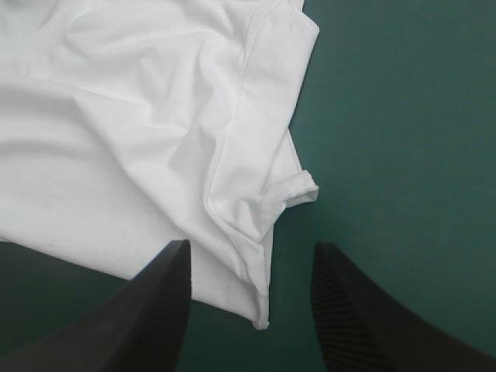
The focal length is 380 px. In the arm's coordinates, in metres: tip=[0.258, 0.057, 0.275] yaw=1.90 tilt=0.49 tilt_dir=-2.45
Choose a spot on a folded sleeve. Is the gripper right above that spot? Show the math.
Folded sleeve: at (297, 190)
Spot straight below the gripper: (290, 230)
Gap right in the image ~ 0.007 m
Gap up in the image ~ 0.032 m
Image right, in the arm's axes = (cos(yaw), sin(yaw)) = (cos(1.90), sin(1.90)) = (-0.323, 0.946)
Image up, in the arm's axes = (-sin(yaw), cos(yaw)) = (-0.946, -0.323)
Move = gap right * image right + gap up * image up = 0.007 * (-0.323, 0.946) + 0.032 * (-0.946, -0.323) = (-0.033, -0.004) m
Target = tip + move = (0.258, 0.057) + (-0.033, -0.004) = (0.225, 0.053) m
Distance to move = sqrt((-0.033)**2 + (-0.004)**2) = 0.033 m
Lined up (within 0.02 m)? 0.033 >= 0.02, so no
